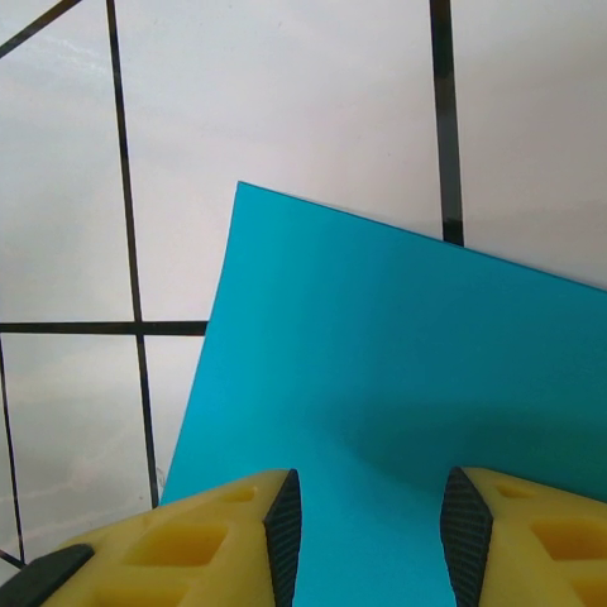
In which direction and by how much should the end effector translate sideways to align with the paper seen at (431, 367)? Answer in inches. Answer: 0.4 in to the right
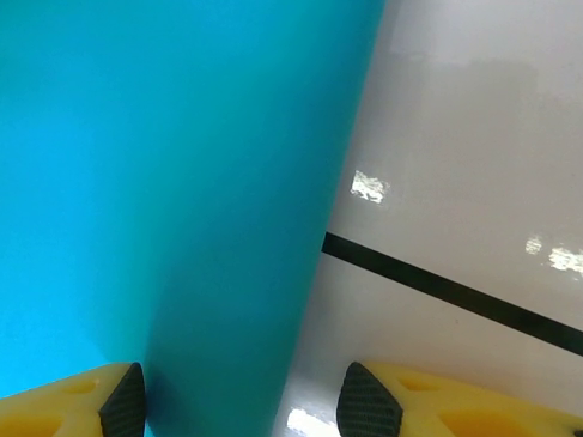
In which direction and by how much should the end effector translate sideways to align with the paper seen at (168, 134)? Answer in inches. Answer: 0.6 in to the left
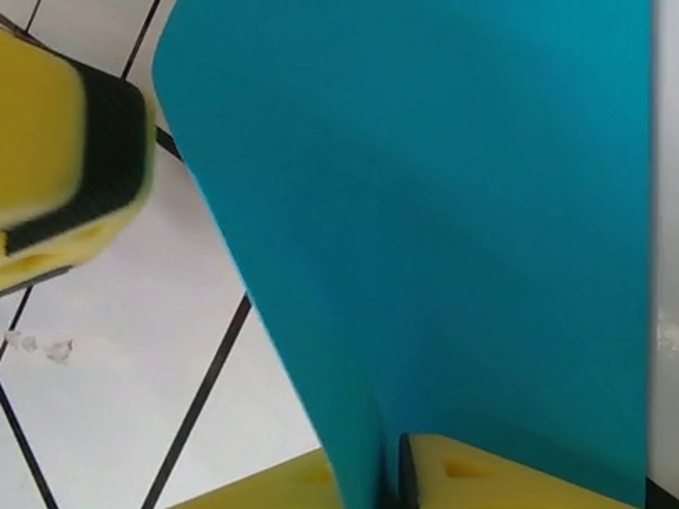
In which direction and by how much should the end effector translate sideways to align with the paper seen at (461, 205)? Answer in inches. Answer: 0.5 in to the right
